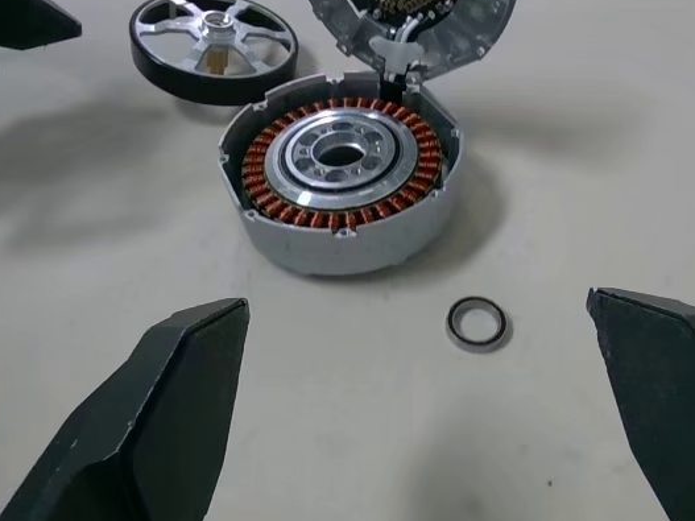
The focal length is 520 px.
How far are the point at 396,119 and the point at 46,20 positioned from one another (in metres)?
0.166

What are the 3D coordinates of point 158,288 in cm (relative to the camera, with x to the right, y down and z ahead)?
(-7.0, 1.0, 19.4)

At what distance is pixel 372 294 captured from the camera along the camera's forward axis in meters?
0.183

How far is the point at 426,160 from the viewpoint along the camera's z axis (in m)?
0.193

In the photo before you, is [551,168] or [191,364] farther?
[551,168]

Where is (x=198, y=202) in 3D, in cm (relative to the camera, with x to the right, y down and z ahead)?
(-6.3, -2.5, 22.2)

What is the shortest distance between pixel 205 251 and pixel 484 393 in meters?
0.117

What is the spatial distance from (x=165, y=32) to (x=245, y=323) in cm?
21.3

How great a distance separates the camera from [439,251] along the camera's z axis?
0.631 ft

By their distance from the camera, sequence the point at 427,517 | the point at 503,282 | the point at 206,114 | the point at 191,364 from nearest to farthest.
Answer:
1. the point at 191,364
2. the point at 427,517
3. the point at 503,282
4. the point at 206,114

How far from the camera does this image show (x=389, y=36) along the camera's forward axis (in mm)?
203

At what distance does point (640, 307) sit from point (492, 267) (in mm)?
103

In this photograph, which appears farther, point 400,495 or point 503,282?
point 503,282

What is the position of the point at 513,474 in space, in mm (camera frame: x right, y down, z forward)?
(45, 58, 140)

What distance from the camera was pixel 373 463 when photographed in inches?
5.73

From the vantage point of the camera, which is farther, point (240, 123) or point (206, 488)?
point (240, 123)

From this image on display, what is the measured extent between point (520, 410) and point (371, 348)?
0.162 feet

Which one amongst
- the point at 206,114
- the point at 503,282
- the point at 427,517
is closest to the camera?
the point at 427,517

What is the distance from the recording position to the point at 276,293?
0.616ft

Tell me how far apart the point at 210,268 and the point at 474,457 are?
0.377ft

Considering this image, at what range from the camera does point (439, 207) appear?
0.180m

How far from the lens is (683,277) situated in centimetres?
17.1

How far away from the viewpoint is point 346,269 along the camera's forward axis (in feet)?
0.598
